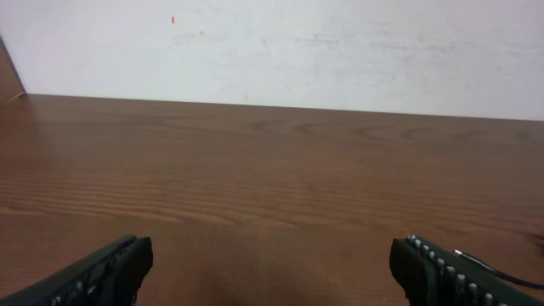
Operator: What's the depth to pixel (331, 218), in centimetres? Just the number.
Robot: 33.0
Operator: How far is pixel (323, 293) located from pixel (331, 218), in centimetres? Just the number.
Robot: 9.8
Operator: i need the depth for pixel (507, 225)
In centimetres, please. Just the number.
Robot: 33.5
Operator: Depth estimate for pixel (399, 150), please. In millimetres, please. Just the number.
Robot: 472
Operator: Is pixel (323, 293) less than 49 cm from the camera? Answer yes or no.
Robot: Yes
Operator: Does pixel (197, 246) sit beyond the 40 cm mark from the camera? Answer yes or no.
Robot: No
